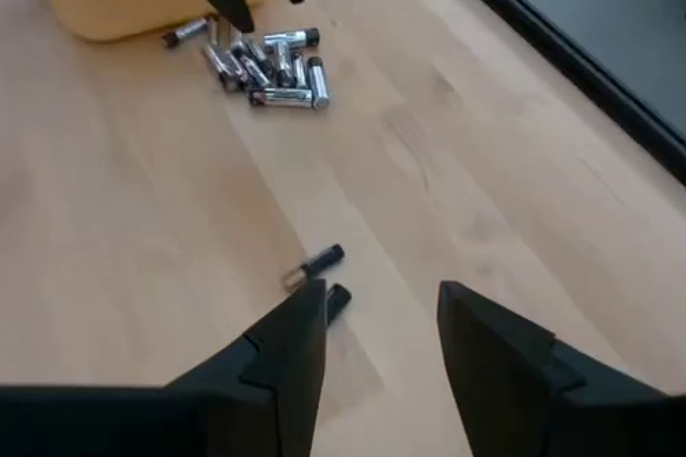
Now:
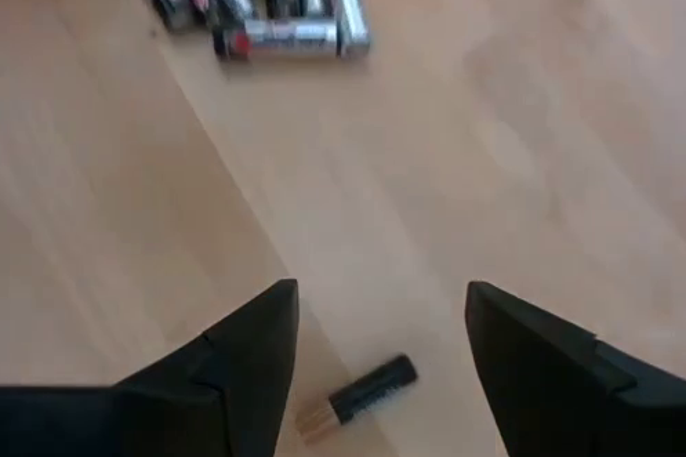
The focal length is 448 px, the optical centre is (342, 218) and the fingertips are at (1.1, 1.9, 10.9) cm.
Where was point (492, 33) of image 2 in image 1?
[398, 103]
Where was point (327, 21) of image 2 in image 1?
[307, 90]
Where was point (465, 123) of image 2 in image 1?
[379, 144]
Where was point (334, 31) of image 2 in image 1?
[310, 95]
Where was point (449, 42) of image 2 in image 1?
[373, 105]
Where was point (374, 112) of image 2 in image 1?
[329, 134]
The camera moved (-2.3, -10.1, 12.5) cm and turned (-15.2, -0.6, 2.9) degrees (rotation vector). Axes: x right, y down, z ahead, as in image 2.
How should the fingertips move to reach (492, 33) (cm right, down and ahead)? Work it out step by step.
In image 1: (398, 103)
Lens distortion: small
Without the rotation = (398, 103) rotated by (15.2, 0.6, -2.9) degrees = (400, -40)
Shift in x = 400 − 492 = -92 px
Pixels from centre = 400 − 342 = 58 px
Depth = (focal length × move right − pixels from centre × move ahead) / shift = (448 × (-2.3) − 58 × 12.5) / (-92) = (-1030.4 − 725) / (-92) = -1755.4 / (-92) = 19.1 cm
Right of the camera = (x − centre x) × depth / focal length = (492 − 342) × 19.1 / 448 = 6.4 cm
Down from the camera = (y − centre y) × depth / focal length = (33 − 218) × 19.1 / 448 = -7.9 cm
From the fingertips = (right, down, depth) − fingertips = (6.4, -7.9, 19.1) − (1.1, 1.9, 10.9) = (5.3, -9.8, 8.2) cm
Between the fingers? no
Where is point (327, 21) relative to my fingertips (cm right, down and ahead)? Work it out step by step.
In image 1: (307, 90)
Lens distortion: small
Without the rotation = (307, 90) rotated by (15.2, 0.6, -2.9) degrees = (297, -50)
Shift in y = -50 − 21 = -71 px
Pixels from centre = -50 − 218 = -268 px
Depth = (focal length × move down − pixels from centre × move ahead) / shift = (448 × (-10.1) − (-268) × 12.5) / (-71) = (-4524.8 − (-3350)) / (-71) = -1174.8 / (-71) = 16.5 cm
Right of the camera = (x − centre x) × depth / focal length = (327 − 342) × 16.5 / 448 = -0.6 cm
Down from the camera = (y − centre y) × depth / focal length = (21 − 218) × 16.5 / 448 = -7.3 cm
From the fingertips = (right, down, depth) − fingertips = (-0.6, -7.3, 16.5) − (1.1, 1.9, 10.9) = (-1.7, -9.2, 5.6) cm
Between the fingers? no
